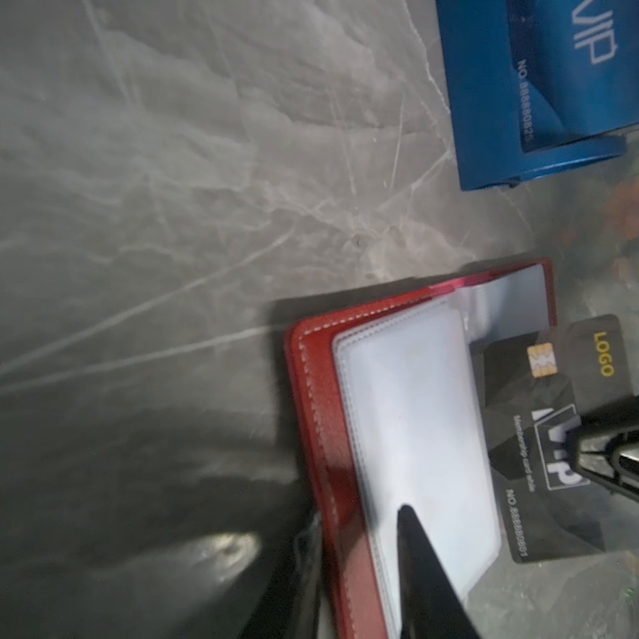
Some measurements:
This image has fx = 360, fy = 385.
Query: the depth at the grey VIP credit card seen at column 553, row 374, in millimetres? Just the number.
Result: 131
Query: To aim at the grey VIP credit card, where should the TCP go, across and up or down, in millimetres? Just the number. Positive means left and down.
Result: [-68, -12]
